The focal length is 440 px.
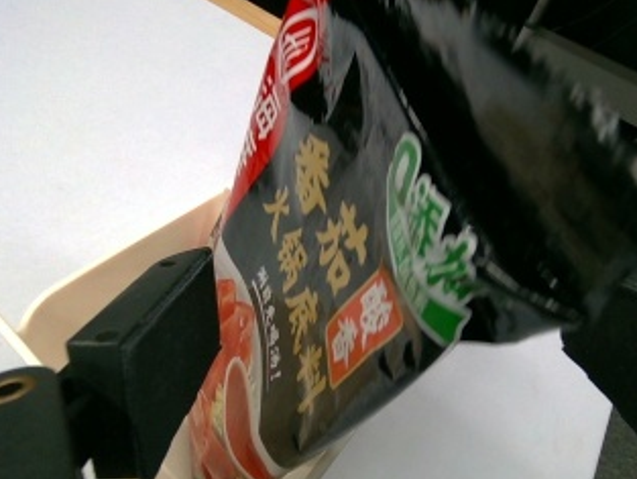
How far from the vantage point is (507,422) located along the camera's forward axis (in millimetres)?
257

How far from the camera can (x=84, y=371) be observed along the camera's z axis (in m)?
0.07

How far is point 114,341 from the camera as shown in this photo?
0.07 metres

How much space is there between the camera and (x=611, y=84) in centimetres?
143.4

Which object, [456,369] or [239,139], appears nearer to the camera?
[456,369]

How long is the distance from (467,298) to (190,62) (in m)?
0.43

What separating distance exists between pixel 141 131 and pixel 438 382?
0.29m

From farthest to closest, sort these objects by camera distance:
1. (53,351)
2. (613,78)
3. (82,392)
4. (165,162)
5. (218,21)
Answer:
(613,78) > (218,21) > (165,162) > (53,351) > (82,392)

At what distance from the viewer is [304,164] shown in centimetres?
12.9

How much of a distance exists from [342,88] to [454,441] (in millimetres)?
217

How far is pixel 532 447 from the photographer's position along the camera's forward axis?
0.821ft

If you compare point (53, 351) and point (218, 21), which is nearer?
point (53, 351)

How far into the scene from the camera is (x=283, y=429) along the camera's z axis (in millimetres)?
127

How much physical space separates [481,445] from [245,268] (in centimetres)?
18.1

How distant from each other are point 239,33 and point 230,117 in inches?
5.82

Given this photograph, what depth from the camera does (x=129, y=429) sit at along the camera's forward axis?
68 mm

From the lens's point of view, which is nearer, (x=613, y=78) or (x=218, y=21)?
(x=218, y=21)

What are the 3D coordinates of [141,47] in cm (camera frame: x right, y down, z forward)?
(-16.8, -18.3, 43.3)

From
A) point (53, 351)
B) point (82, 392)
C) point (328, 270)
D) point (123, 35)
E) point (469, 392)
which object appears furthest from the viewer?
point (123, 35)

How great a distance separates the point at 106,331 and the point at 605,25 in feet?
6.27

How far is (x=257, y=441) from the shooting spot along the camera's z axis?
0.14 meters

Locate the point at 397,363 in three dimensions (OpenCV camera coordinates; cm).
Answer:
(1.6, 2.5, 8.7)

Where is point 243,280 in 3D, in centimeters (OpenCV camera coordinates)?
(-2.7, 1.5, 16.5)
